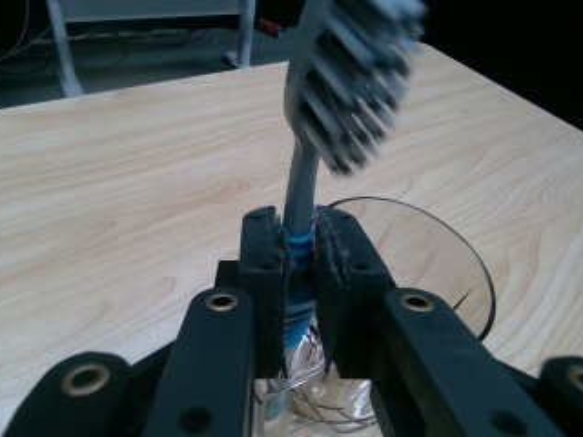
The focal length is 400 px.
Input: Which of the spot at x=542, y=162 and the spot at x=97, y=124 is at the front, depth-wise?
Output: That would be the spot at x=97, y=124.
Input: Distance of the spot at x=92, y=115 from the lens?
Output: About 35.0cm from the camera.
Input: the depth at the spot at x=201, y=35?
Output: The camera is 208.3cm from the spot at x=201, y=35.
Input: How far away does the spot at x=532, y=319 sit from the point where this was shot?
Output: Maybe 28.5cm.
Input: What's the range from the camera to the spot at x=161, y=24?
Output: About 197.0cm from the camera.
Input: From where this photo was taken, how far away is the spot at x=201, y=312?
Output: The spot at x=201, y=312 sits about 6.8cm away.
Input: Give the 3D distance separating the spot at x=542, y=162 and the spot at x=532, y=319.
Output: Around 21.9cm.
